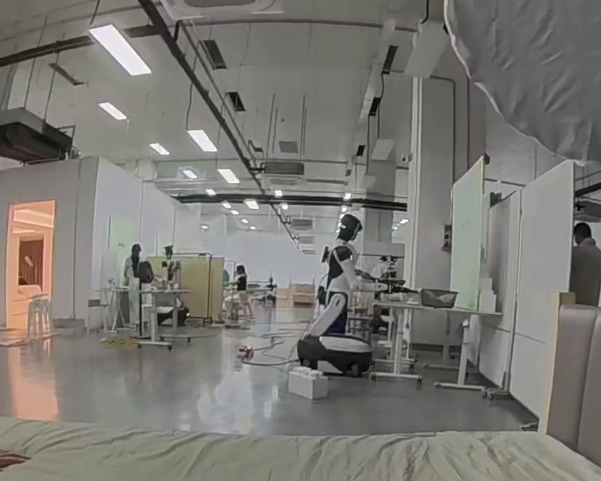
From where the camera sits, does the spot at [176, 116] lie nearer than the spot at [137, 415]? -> no
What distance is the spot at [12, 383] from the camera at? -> 3.37 meters
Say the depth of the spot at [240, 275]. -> 6.86 meters
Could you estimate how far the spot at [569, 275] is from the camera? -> 2.36 meters
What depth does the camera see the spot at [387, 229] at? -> 7.13 meters
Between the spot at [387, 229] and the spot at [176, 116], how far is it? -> 4.16 meters
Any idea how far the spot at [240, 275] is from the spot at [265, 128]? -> 2.85 meters
